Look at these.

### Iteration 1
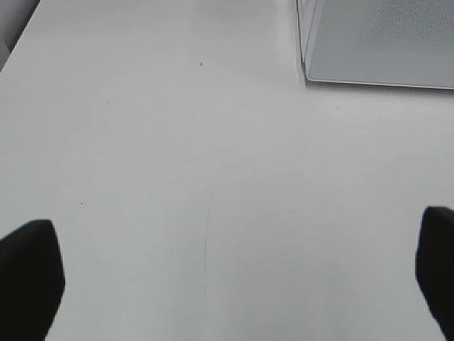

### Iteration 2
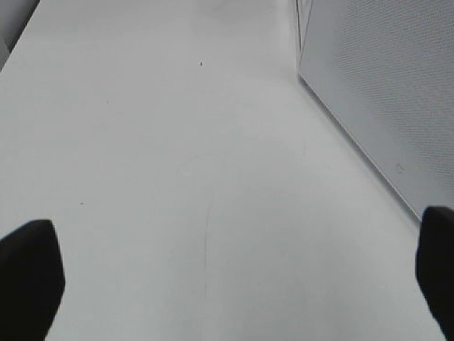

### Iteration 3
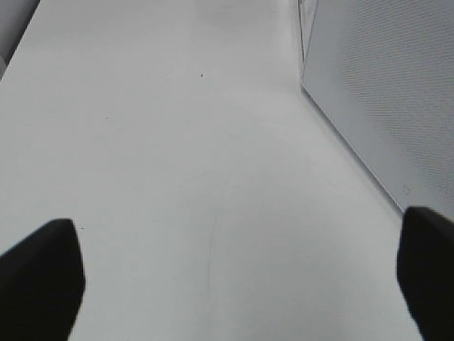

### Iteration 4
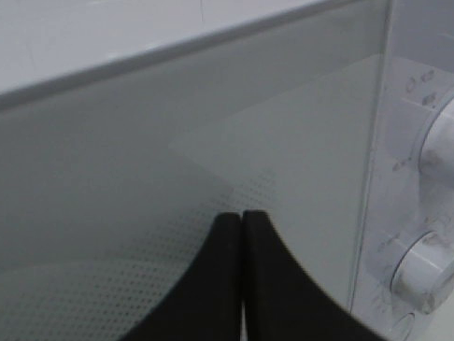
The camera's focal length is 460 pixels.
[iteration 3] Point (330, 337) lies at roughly 36.3 cm from the camera.
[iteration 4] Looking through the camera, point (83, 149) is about 9.3 cm away.
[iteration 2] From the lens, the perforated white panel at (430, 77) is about 35.0 cm away.
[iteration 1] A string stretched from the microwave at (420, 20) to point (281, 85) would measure 16.1 cm.
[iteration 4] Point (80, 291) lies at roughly 10.8 cm from the camera.
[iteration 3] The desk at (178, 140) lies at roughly 48.0 cm from the camera.
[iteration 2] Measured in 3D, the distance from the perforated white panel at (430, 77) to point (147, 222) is 26.2 cm.
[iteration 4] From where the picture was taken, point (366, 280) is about 20.6 cm away.
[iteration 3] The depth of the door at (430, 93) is 34.4 cm.
